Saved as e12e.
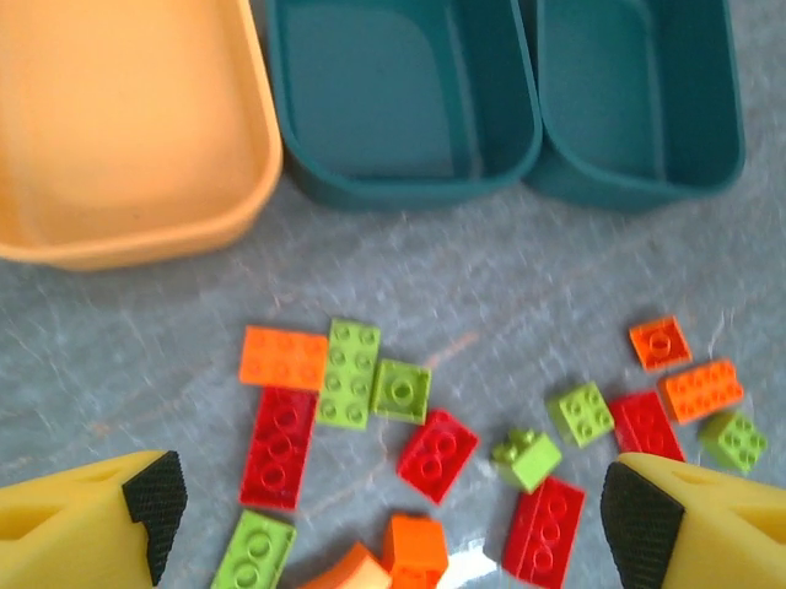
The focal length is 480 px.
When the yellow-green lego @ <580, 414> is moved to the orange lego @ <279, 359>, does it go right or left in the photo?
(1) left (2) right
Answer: 1
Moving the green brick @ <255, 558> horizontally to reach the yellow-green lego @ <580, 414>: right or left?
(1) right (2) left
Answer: 1
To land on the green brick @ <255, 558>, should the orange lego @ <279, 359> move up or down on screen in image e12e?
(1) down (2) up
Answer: 1
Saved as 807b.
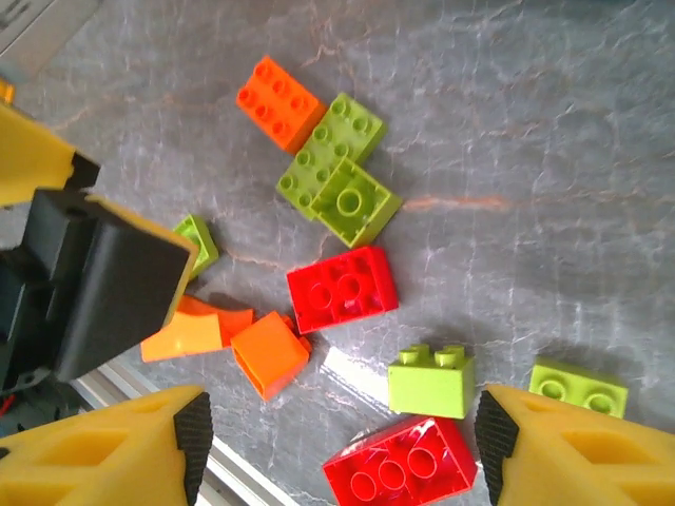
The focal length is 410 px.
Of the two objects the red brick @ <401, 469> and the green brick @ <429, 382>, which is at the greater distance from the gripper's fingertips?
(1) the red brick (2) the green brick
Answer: 1
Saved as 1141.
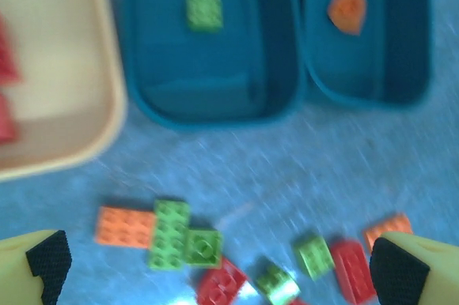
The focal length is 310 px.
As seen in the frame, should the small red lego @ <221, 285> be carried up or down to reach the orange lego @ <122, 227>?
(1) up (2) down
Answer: 1
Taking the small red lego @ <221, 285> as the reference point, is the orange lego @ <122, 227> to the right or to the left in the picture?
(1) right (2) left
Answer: 2
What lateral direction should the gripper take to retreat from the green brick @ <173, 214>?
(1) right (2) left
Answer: 1
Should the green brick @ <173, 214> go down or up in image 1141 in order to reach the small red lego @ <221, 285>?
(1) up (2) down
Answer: 2
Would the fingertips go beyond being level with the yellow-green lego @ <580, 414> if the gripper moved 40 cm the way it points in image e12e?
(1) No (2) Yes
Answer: 2
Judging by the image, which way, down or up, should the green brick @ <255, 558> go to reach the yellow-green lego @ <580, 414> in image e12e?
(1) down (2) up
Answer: 2
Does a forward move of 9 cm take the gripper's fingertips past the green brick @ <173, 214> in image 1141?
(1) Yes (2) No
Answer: 2
